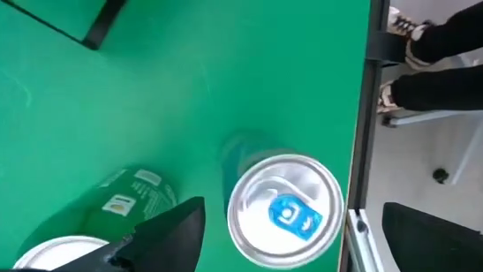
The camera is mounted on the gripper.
Prompt: What lateral offset separates the green can near <122, 199> from the gripper's fingertips in cm? Tell me briefly.
Response: Close to 8.6 cm left.

Prompt: How much does the wrist need to advance for the fingertips to be even with the green can near <122, 199> in cm? Tell me briefly.
Response: About 3.7 cm along the axis.

Prompt: Range to the blue-tab can near <284, 220> in cm? Tell me briefly.
Response: Roughly 11.4 cm.

